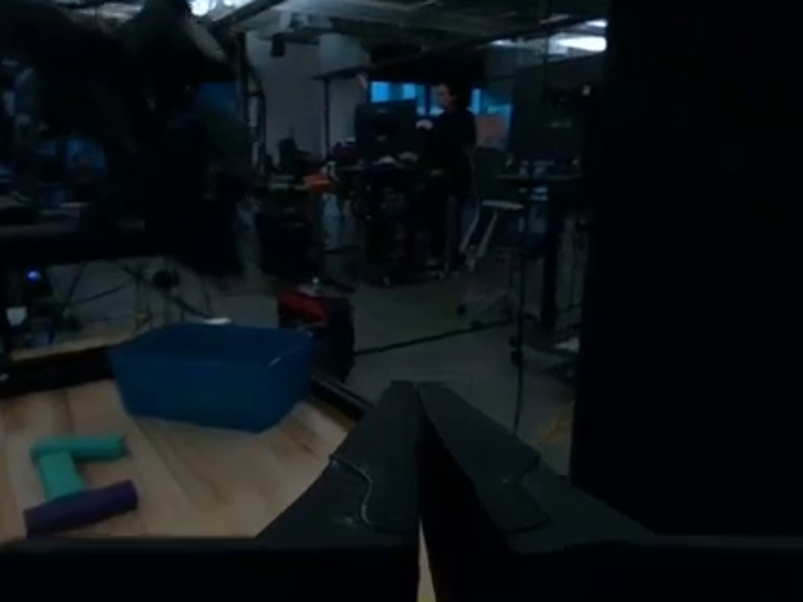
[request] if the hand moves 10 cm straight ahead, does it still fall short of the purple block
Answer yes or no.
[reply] Yes
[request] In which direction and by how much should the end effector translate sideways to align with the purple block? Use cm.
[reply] 21.1 cm left
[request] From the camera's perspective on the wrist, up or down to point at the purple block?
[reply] Down
